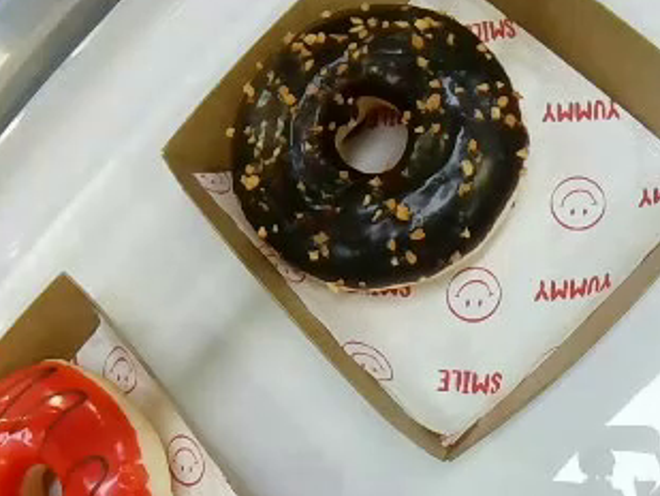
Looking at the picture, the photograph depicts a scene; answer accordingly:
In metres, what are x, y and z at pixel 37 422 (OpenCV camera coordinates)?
(-0.099, 0.056, 0.244)

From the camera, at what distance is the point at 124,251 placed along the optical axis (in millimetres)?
284

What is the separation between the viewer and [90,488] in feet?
0.770

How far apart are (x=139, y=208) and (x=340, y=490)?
128mm

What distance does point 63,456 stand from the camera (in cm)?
24.0

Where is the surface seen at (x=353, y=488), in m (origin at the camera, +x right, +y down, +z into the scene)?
(0.007, 0.076, 0.239)

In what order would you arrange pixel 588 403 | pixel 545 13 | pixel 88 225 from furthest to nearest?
1. pixel 88 225
2. pixel 545 13
3. pixel 588 403

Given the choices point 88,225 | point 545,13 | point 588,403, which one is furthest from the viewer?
point 88,225

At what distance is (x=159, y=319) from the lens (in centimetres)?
27.3

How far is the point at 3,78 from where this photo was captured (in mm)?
314

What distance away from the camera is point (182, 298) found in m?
0.272

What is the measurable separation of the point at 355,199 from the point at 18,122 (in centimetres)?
16.6

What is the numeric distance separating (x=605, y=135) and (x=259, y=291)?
0.416 ft

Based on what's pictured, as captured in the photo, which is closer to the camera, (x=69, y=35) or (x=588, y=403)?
(x=588, y=403)

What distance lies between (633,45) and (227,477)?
0.190m

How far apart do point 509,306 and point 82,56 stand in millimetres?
201

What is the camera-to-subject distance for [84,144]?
0.990 ft

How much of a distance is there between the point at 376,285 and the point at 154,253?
0.091 m

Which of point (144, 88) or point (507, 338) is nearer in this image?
point (507, 338)

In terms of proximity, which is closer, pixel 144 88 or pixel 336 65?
pixel 336 65

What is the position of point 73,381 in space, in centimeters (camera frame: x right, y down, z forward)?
(-8.6, 4.3, 24.7)

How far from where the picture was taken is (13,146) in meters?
0.310

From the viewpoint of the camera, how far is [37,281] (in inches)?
11.56
